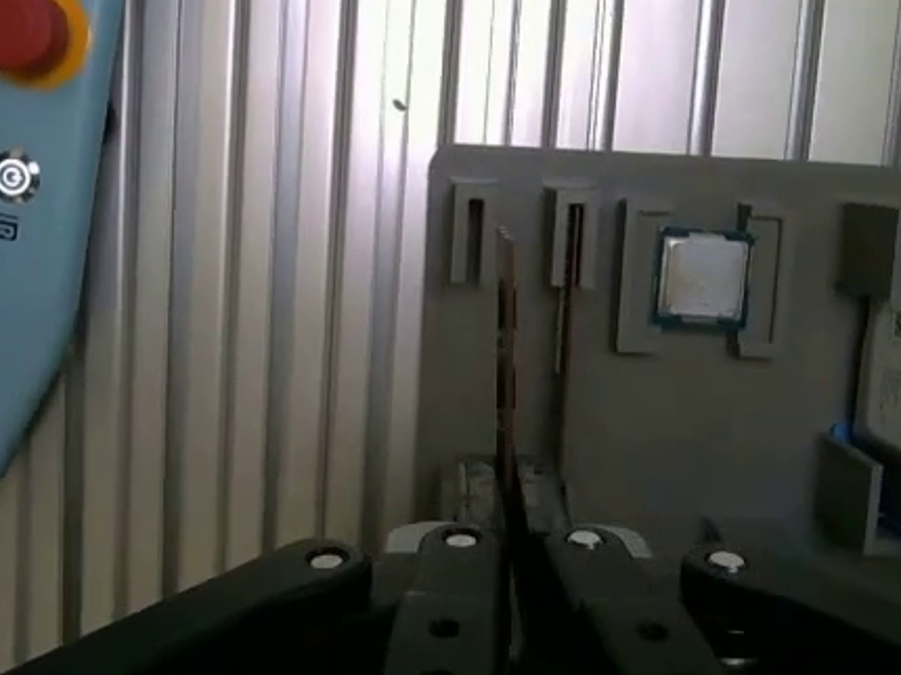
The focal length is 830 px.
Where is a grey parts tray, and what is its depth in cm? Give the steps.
Position in the image: (696, 422)
Endpoints: (675, 524), (694, 158)
Apparent span = sqrt((694 - 675)^2 + (524 - 158)^2) = 366 px
True span ≈ 14.5 cm
Depth = focal length * true span / apparent span = 830 * 14.5 / 366 = 32.9 cm
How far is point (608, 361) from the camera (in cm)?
32.3
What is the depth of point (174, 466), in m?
0.329
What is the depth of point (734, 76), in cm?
32.1
